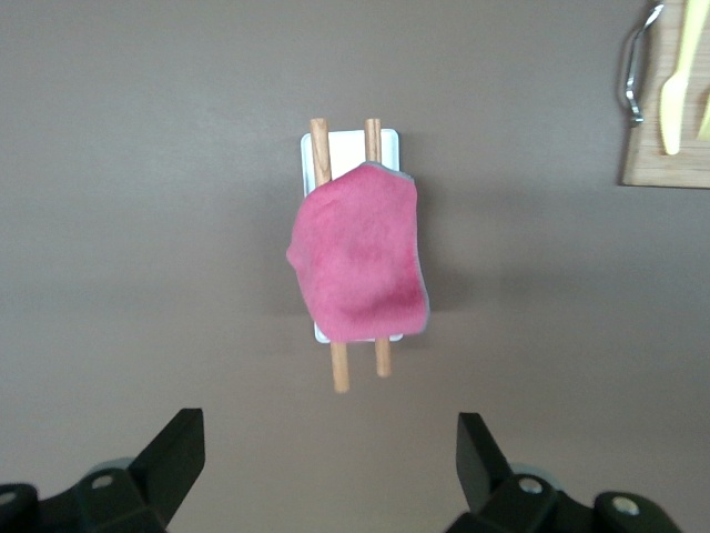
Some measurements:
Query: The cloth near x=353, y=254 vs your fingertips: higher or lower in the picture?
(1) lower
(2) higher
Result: 2
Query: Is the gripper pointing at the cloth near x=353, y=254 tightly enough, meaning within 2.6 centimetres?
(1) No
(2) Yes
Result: 1
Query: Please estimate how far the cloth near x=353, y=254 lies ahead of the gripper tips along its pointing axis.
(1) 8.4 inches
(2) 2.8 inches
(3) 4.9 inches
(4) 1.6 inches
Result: 1
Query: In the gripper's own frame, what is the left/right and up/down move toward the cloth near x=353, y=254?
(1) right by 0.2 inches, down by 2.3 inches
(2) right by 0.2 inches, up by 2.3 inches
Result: 2
